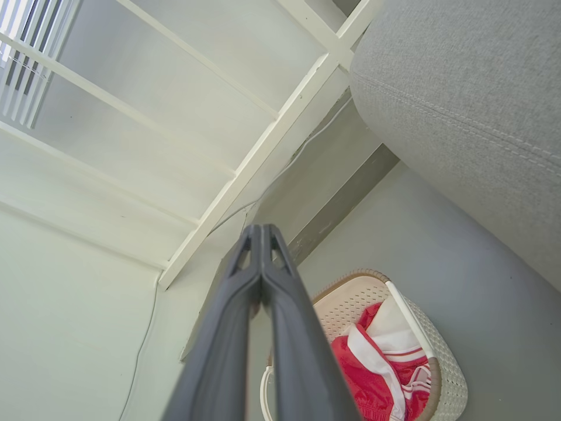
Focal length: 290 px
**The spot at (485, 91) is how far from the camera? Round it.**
0.21 meters

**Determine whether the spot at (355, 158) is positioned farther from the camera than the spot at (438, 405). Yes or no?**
yes

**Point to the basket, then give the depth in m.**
(438, 351), 0.36 meters

